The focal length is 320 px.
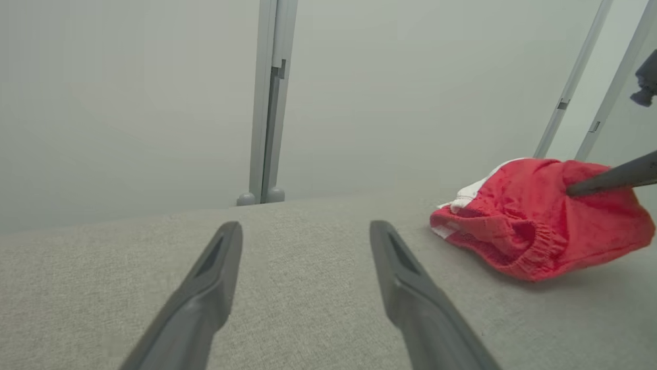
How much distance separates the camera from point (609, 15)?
0.95 m

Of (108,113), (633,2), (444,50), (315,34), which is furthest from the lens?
(633,2)

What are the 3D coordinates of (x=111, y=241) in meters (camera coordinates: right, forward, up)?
(-0.184, 0.265, -0.048)

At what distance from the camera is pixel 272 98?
614 mm

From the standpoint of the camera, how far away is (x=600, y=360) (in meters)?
0.22

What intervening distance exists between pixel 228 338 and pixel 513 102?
3.397ft

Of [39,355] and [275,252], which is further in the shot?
[275,252]

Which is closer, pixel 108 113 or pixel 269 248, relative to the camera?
pixel 269 248

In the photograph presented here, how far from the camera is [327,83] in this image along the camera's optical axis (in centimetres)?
66.1

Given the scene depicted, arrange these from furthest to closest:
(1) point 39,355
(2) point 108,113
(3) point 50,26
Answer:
1. (2) point 108,113
2. (3) point 50,26
3. (1) point 39,355

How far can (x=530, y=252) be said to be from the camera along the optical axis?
0.28 metres

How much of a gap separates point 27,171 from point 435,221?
56.8 centimetres

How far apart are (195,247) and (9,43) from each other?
1.291 feet

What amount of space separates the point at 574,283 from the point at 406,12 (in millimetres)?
583

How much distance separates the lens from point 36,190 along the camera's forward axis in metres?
0.46

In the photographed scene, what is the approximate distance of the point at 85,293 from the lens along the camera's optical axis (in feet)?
0.66

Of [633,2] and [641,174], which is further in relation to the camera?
[633,2]

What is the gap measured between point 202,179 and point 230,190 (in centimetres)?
6.3

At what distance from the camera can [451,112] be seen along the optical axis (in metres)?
0.87

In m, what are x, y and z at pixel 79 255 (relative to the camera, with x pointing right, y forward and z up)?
(-0.193, 0.240, -0.055)

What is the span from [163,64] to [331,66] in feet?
1.02

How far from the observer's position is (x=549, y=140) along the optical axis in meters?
1.12

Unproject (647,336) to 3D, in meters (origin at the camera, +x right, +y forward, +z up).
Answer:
(0.252, 0.255, -0.120)
